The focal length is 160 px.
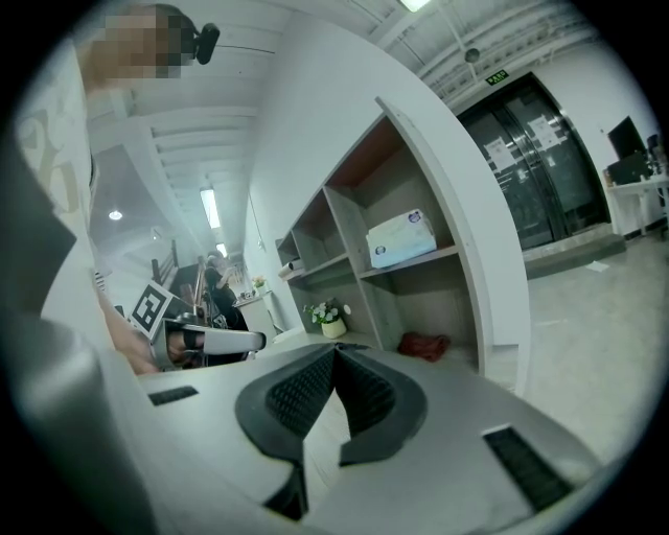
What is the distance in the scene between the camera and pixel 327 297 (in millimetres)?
833

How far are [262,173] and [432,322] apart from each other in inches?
63.09

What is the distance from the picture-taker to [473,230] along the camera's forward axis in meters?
0.271

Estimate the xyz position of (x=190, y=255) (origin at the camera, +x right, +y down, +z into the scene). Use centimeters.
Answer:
(-356.4, -23.4, 308.1)

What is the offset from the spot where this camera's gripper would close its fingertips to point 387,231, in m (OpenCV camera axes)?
(0.117, -0.124, 0.216)

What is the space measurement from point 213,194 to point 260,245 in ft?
3.237

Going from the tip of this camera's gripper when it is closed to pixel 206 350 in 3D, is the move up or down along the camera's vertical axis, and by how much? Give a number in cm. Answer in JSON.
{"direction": "down", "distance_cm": 4.9}

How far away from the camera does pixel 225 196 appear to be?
7.014 feet

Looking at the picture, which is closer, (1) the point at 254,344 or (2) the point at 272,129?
(1) the point at 254,344

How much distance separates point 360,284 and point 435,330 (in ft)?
0.868

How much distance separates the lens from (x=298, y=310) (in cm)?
91.7

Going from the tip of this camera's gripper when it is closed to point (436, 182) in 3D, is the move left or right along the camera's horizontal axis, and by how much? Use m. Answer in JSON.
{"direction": "right", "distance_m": 0.163}

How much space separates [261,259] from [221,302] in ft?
2.541

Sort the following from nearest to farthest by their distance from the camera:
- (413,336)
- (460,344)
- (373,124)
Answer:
1. (373,124)
2. (460,344)
3. (413,336)

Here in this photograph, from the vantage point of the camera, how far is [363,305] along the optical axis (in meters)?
0.629

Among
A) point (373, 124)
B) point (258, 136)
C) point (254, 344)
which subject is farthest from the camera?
point (258, 136)

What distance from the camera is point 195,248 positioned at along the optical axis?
116.59 inches

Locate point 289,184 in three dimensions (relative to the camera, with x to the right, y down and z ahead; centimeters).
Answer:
(-28.9, -50.1, 89.8)

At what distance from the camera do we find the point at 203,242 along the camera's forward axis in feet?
9.680

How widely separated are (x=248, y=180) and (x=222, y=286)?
4.430 feet

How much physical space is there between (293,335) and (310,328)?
6.72 inches

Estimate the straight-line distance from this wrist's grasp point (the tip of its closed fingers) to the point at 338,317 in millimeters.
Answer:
666

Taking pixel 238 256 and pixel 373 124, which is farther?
pixel 238 256

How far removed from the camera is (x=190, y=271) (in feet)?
9.749

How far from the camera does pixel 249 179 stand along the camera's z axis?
65.57 inches

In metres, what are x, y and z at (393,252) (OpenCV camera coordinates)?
(0.118, -0.026, 0.309)
